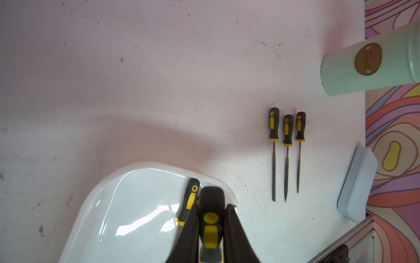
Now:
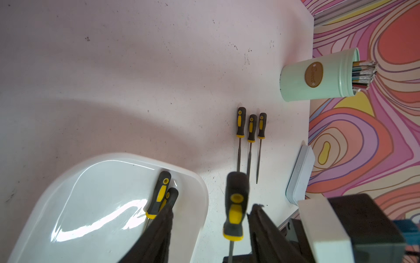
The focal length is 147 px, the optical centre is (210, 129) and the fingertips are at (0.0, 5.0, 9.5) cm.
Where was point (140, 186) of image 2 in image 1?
[171, 192]
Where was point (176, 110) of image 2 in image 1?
[202, 117]
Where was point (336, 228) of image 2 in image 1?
out of view
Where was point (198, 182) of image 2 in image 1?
[226, 191]
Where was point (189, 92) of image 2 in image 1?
[215, 97]
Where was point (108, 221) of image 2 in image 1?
[143, 224]
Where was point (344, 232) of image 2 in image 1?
out of view
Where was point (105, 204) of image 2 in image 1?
[140, 208]
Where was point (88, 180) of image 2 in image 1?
[126, 185]
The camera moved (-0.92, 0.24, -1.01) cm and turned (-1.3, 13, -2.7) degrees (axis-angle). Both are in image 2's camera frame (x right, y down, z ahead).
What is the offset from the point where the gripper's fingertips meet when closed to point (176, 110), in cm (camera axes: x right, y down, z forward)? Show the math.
In image 1: (202, 117)
Lens distortion: small
Without the rotation = (202, 117) rotated by (1.3, -13, 2.7) degrees = (168, 112)
Disparity in x = 168 - 176 = -8 px, too small to triangulate
Estimated depth ≈ 23.3 cm
Right of the camera ≈ -5.5 cm
Down from the camera ≈ -2.8 cm
From the fingertips = (right, down, depth) - fingertips = (-5.5, -2.8, 23.3) - (0.0, 5.0, 9.5) = (-5.5, -7.8, 13.8) cm
Is that point where the fingertips would close? no
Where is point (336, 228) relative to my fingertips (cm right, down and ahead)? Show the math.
In image 1: out of view, so can't triangulate
Estimated depth ≈ 10.1 cm
Right of the camera ≈ 8.7 cm
Down from the camera ≈ 6.4 cm
From the fingertips = (right, down, depth) - fingertips = (8.7, 6.4, 10.1) - (0.0, 5.0, 9.5) = (8.7, 1.4, 0.6) cm
Is that point where the fingertips would close? no
